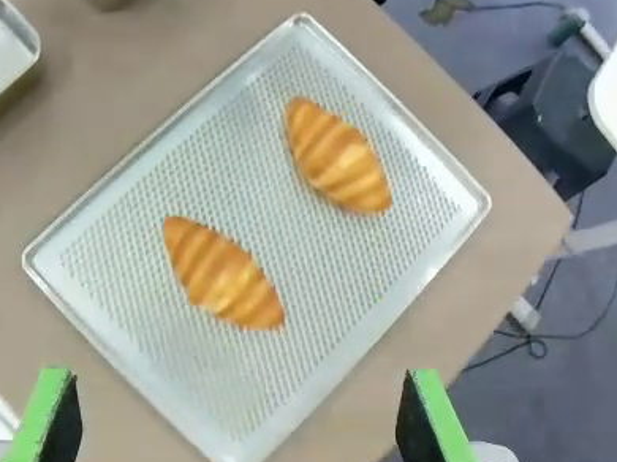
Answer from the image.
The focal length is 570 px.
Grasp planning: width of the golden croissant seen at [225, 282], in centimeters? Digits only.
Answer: 6.4
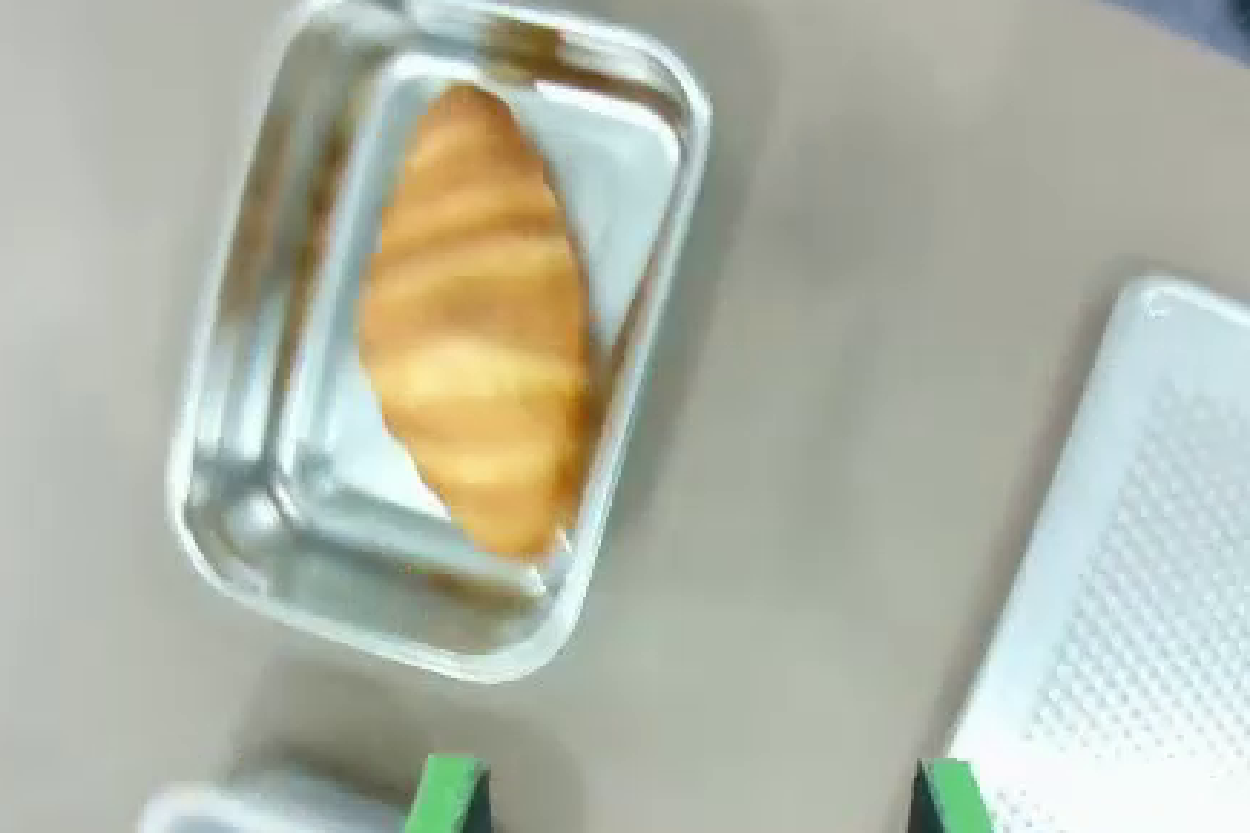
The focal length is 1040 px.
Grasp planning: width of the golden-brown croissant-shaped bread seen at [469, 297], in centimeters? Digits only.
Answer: 6.6
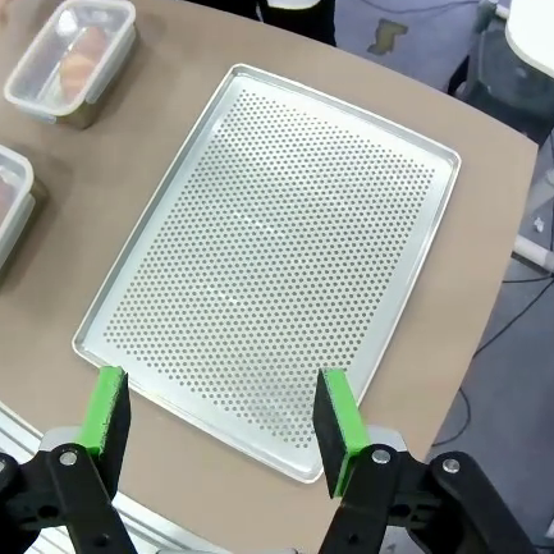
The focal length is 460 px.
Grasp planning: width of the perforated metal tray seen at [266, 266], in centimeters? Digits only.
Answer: 30.8
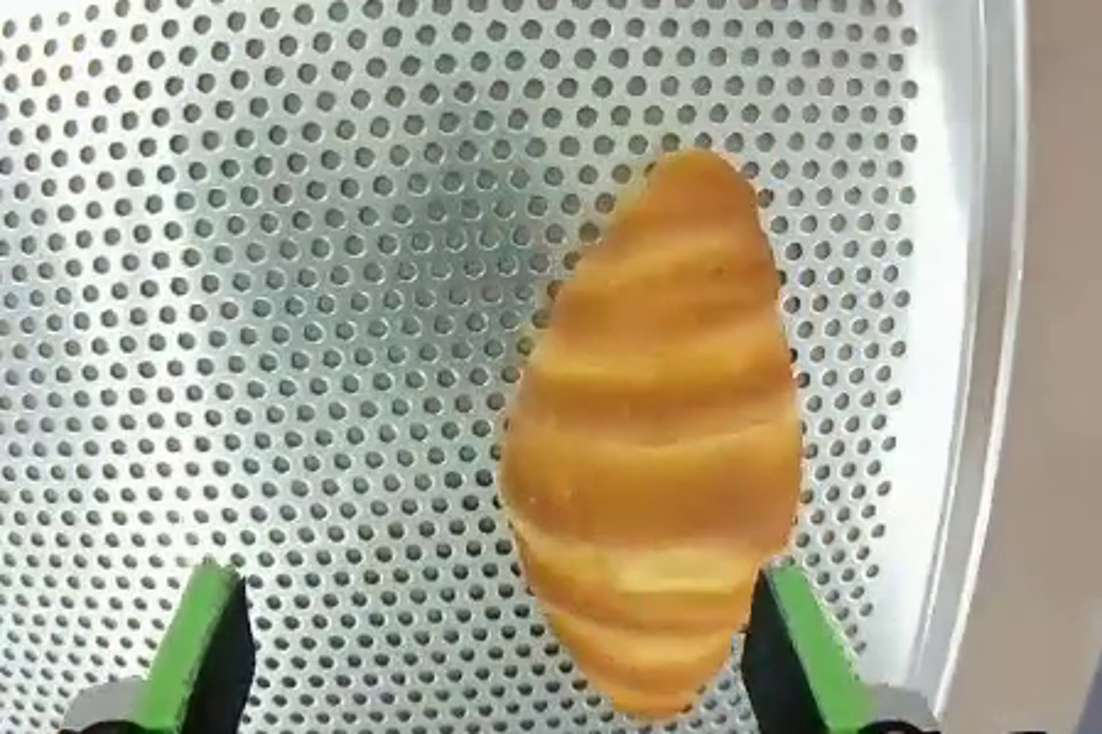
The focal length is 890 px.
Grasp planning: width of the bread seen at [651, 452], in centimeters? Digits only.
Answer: 6.6
